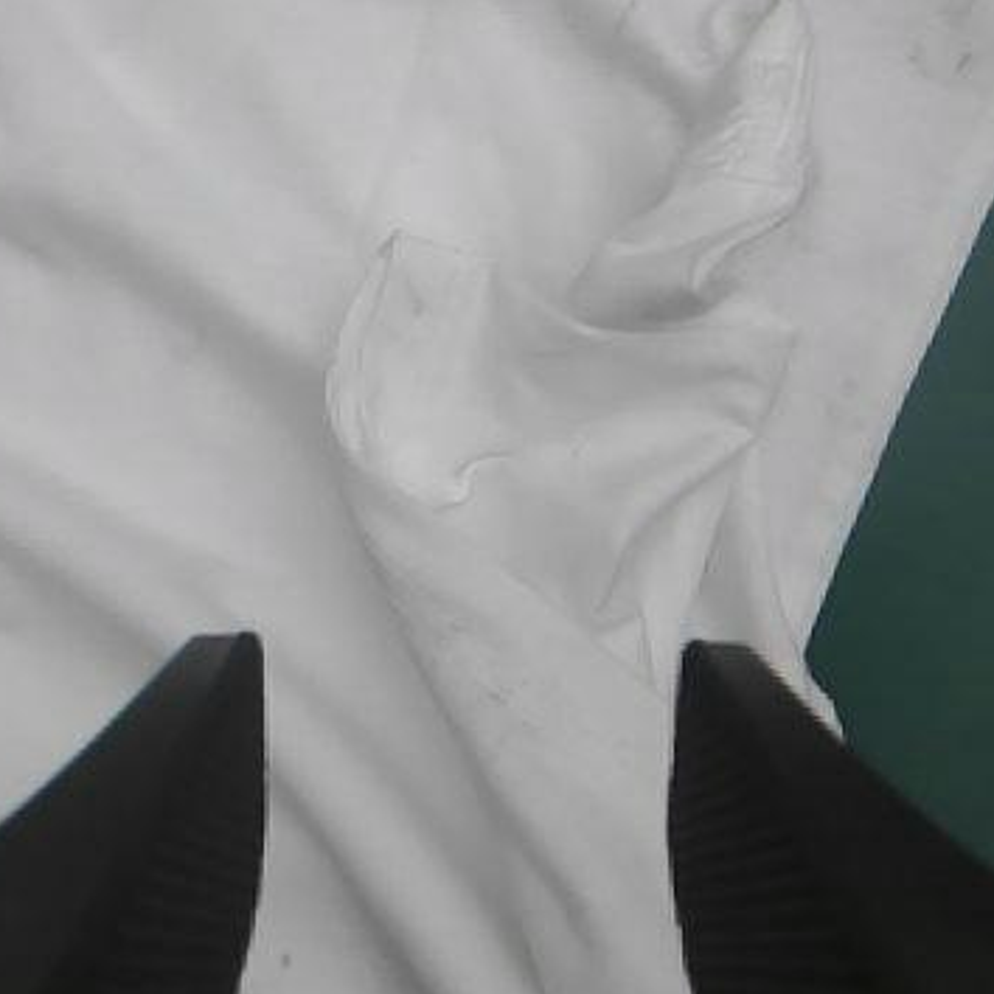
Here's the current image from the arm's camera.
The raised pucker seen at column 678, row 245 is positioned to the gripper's right.
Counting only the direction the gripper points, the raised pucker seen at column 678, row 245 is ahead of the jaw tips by 6.6 inches.
